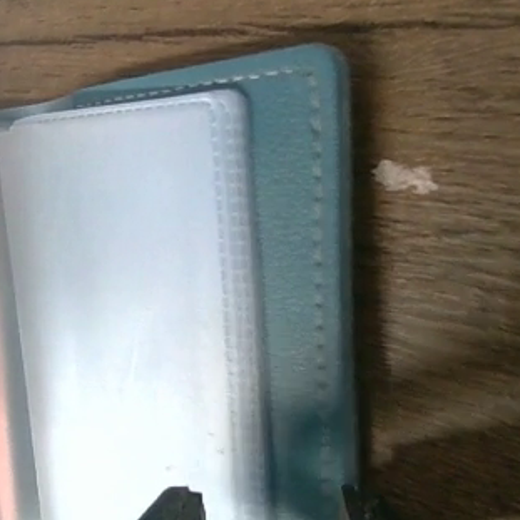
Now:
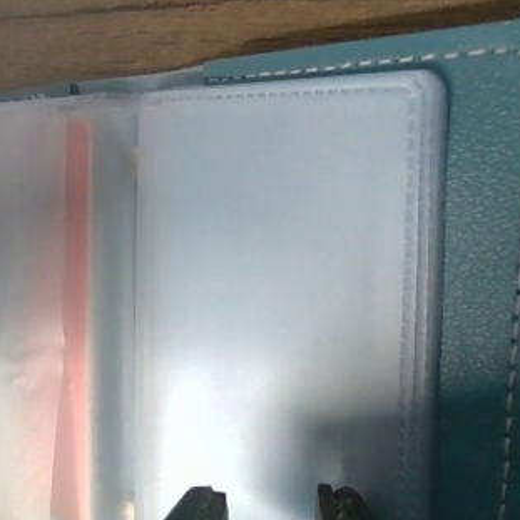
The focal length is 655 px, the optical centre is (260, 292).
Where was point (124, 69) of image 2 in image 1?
[21, 97]
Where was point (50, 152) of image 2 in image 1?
out of view
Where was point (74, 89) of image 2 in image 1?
out of view
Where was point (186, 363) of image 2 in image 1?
[74, 361]
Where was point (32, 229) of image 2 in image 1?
out of view
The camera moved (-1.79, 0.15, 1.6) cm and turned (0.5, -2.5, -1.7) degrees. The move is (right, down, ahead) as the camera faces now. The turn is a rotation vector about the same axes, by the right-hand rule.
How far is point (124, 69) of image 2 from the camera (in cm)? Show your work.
In image 1: (21, 97)
Lens distortion: small
With the camera's turn undone = (21, 97) rotated by (-0.5, 2.5, 1.7) degrees = (59, 100)
Parallax in x = 59 − 124 = -65 px
Pixels from centre = 59 − 260 = -201 px
Depth = (focal length × move right − pixels from centre × move ahead) ÷ parallax = (655 × (-1.79) − (-201) × 1.6) ÷ (-65) = (-1172.45 − (-321.6)) ÷ (-65) = -850.85 ÷ (-65) = 13.1 cm
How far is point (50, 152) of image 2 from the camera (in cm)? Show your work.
In image 1: out of view, so can't triangulate
Depth ≈ 12.6 cm
